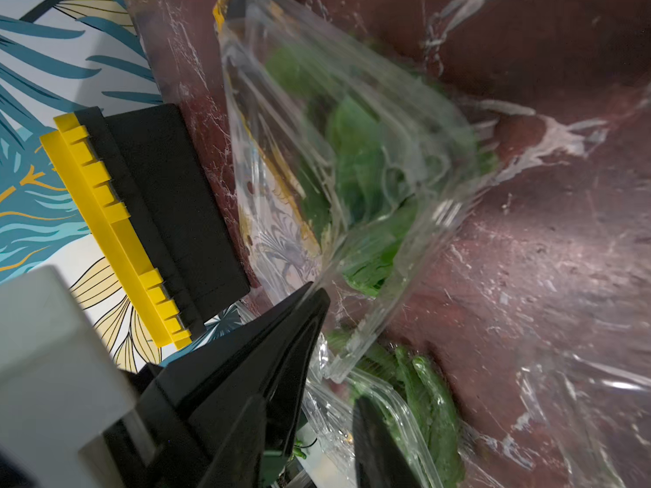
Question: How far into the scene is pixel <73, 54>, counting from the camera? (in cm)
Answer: 45.9 cm.

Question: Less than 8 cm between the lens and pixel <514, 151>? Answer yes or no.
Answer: No.

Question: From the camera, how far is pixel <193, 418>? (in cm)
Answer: 11.0 cm.

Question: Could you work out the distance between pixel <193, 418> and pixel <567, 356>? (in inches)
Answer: 6.8 in.

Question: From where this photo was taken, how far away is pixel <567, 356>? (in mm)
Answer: 149 mm.

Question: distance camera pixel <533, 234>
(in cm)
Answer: 13.7 cm.

